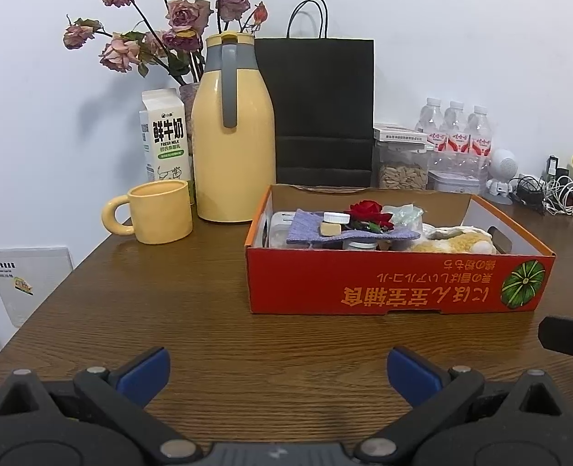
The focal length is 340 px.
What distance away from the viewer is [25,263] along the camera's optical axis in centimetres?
87.0

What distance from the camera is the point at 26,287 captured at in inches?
35.54

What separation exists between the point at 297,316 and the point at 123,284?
0.22m

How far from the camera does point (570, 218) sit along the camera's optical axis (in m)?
0.65

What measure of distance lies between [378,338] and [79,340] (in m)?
0.28

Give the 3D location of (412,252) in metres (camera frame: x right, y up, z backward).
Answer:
(0.110, -0.015, -0.284)

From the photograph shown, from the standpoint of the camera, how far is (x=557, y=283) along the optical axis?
14.24 inches

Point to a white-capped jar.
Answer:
(361,246)

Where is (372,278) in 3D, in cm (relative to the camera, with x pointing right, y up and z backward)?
(7.6, -4.0, -29.6)

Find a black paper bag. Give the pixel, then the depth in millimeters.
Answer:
[323,105], 623 millimeters

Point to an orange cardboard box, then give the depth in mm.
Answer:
(391, 286), 299 mm

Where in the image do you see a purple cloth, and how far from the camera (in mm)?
[309, 229], 380 mm

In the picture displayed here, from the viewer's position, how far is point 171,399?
22.0 centimetres

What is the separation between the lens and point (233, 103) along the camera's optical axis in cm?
45.7

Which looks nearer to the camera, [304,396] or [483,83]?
[304,396]

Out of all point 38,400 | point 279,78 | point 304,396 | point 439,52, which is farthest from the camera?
point 439,52

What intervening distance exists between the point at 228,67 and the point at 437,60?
0.53 metres

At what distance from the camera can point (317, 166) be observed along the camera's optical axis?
66.2cm

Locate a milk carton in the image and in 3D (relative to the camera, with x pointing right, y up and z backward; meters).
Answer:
(165, 138), at (-0.220, 0.178, -0.584)

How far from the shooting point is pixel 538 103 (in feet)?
2.24

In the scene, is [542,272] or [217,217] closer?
[542,272]

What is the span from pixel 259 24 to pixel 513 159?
643 mm

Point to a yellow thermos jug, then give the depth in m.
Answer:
(233,142), 0.503 m
